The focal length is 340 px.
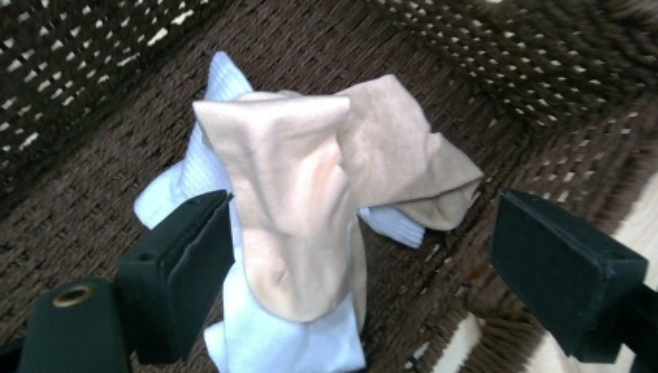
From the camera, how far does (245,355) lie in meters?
0.19

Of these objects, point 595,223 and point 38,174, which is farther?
point 38,174

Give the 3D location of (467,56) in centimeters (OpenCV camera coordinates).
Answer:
(9.8, -9.2, 23.7)

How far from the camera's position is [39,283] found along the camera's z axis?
20.2 cm

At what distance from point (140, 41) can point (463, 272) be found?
0.25m

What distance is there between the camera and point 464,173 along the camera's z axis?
0.22 m

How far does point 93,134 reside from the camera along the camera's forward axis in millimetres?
221

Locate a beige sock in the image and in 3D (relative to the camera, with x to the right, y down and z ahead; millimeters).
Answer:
(301, 210), at (-15, 13, 185)

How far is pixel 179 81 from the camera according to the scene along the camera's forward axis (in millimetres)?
233

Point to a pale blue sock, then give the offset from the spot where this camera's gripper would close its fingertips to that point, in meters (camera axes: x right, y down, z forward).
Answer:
(286, 344), offset (-0.034, 0.083, 0.080)

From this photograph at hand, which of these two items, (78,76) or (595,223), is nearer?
(595,223)

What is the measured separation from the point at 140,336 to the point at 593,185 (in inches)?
7.29

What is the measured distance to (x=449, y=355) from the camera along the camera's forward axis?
154 millimetres

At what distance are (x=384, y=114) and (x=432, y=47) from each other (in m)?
0.08

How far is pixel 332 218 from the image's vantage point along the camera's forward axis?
0.19 m

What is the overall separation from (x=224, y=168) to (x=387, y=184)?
102 millimetres

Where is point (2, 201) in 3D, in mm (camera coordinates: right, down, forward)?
(-202, 9, 207)

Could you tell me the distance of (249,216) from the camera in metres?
0.19
